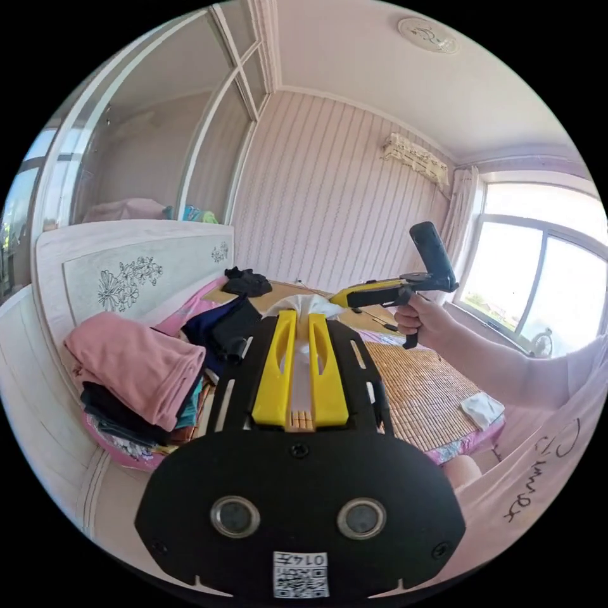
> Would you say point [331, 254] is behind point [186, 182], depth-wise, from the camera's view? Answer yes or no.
yes
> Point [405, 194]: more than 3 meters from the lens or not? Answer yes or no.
no
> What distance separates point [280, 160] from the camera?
1.57 meters
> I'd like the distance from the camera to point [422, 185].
1.74 meters
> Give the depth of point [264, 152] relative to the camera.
1.51 meters
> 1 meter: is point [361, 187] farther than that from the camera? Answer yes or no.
yes
